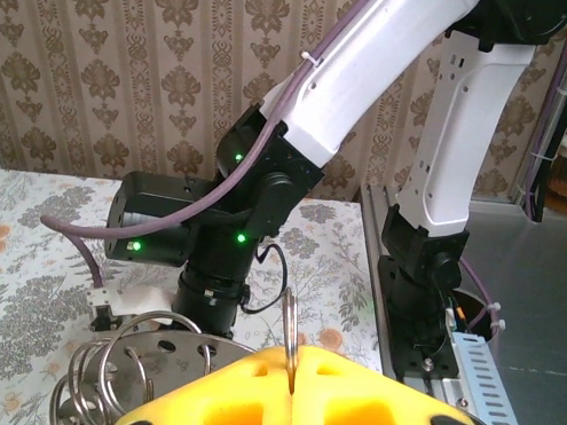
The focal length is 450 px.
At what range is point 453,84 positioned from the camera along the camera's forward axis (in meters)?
0.397

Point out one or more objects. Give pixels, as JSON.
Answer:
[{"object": "perforated metal disc", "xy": [174, 361]}, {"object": "keyring", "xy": [288, 319]}]

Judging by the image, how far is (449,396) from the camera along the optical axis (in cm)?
47.2

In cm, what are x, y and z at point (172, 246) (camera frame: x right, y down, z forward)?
(-8.5, 2.6, 34.1)

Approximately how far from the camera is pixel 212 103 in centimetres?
76.7

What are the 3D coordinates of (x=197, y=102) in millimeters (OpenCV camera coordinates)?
(-149, -190, 768)

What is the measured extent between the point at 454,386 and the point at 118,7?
70.9 cm

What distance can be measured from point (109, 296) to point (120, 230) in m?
0.122

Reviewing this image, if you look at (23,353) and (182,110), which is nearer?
(23,353)

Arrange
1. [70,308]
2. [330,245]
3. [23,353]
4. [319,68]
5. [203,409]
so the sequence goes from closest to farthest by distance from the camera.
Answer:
[203,409] → [319,68] → [23,353] → [70,308] → [330,245]

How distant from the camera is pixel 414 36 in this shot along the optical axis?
33.1 centimetres

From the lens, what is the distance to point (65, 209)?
70.9cm

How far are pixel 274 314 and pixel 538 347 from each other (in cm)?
32.1

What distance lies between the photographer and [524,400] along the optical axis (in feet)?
1.554

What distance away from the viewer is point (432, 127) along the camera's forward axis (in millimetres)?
434

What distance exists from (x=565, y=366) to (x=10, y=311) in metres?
0.654

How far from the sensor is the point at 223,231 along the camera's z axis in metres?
0.346

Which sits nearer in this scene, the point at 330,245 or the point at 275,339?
the point at 275,339
